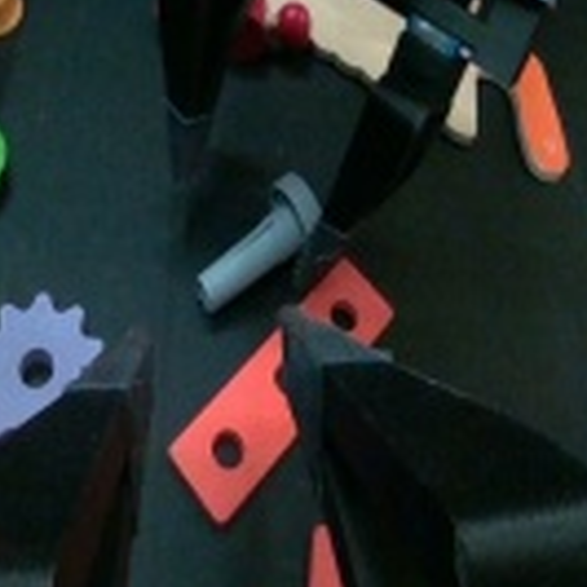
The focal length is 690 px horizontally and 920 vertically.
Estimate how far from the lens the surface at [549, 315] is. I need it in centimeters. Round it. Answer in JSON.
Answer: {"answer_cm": 38}
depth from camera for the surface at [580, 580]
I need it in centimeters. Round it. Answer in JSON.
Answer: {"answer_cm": 8}
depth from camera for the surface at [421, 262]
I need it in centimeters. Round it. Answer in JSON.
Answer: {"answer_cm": 38}
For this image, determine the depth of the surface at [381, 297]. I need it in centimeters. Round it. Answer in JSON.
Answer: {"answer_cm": 35}
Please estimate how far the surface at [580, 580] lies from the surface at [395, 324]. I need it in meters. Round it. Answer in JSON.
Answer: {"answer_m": 0.28}
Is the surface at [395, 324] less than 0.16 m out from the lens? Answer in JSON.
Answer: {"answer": false}
